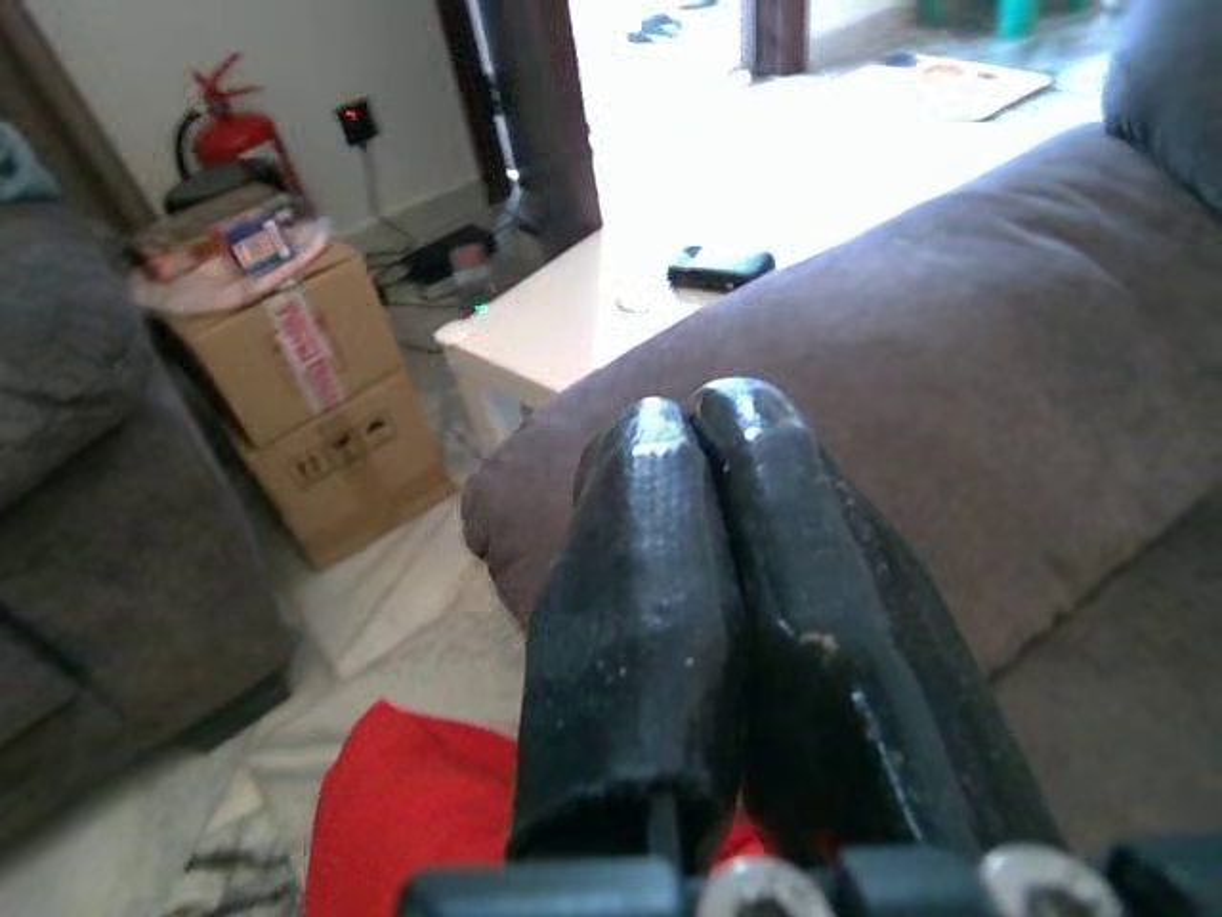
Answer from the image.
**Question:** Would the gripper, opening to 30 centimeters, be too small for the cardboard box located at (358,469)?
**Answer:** No

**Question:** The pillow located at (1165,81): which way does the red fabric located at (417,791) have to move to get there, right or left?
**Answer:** Right

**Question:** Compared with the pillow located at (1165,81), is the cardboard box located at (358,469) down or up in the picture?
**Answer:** Down

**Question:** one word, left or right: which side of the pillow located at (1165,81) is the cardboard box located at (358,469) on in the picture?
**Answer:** Left

